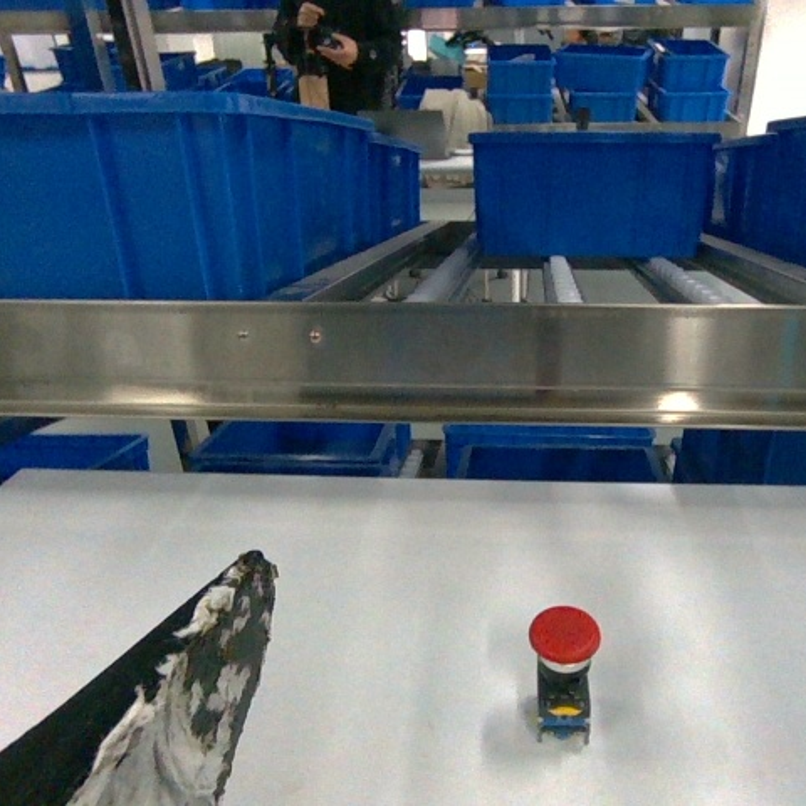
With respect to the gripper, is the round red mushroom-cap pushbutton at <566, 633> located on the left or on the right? Right.
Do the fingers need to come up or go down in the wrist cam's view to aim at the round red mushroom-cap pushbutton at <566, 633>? Down.
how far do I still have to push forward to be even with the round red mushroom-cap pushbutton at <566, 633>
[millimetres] 179 mm.
